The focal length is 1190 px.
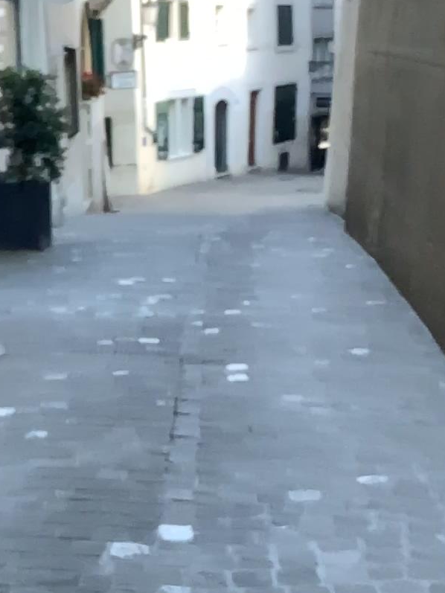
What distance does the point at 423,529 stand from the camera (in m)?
3.30

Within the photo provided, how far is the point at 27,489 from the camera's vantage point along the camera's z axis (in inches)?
143

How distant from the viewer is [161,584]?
2978mm

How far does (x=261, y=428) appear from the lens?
432 cm
